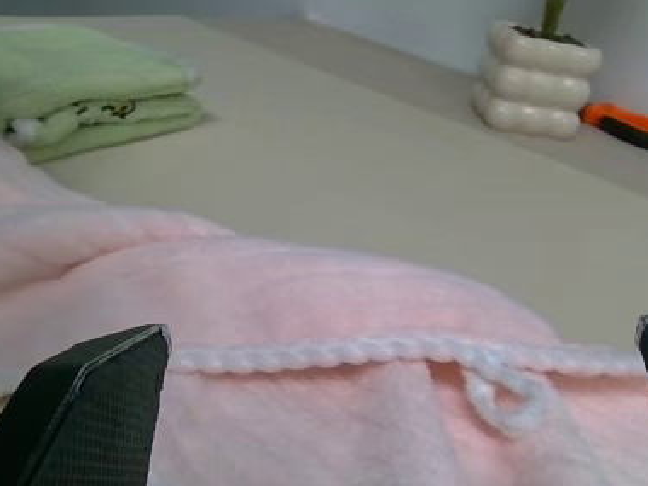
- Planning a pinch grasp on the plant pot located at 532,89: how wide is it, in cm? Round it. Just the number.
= 10
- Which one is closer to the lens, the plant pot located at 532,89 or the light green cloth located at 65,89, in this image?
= light green cloth
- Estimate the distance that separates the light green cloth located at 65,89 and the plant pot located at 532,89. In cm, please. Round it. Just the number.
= 39
